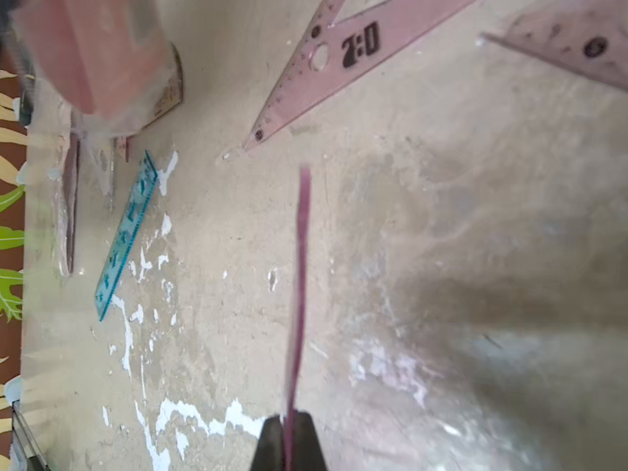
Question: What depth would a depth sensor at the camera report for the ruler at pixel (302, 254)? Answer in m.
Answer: I'd say 0.154 m.

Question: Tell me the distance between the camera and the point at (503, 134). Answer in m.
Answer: Roughly 0.105 m from the viewpoint.

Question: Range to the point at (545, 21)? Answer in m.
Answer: The camera is 0.099 m from the point at (545, 21).

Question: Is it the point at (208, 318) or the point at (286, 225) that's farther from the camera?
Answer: It would be the point at (208, 318).

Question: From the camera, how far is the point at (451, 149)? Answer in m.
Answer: Close to 0.114 m.

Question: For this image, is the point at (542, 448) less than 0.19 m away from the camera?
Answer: yes

